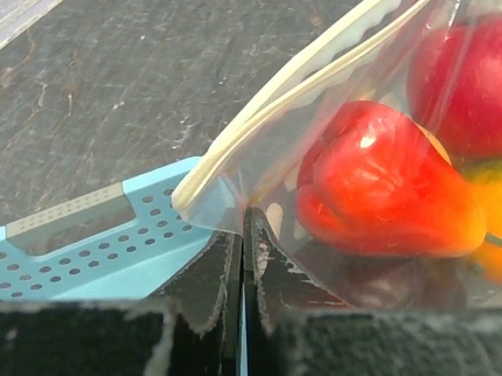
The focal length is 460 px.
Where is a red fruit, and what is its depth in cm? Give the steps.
Location: (384, 185)
Edge pixels: (391, 108), (391, 255)
Apparent span = 255 - 108 = 147 px
Physical span: about 5.9 cm
Distance from the camera = focal length * physical span / apparent span = 460 * 5.9 / 147 = 18.5 cm
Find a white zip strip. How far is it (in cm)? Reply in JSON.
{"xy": [312, 84], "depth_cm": 13.5}
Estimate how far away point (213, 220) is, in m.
0.131
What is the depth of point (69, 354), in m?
0.032
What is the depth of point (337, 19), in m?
0.506
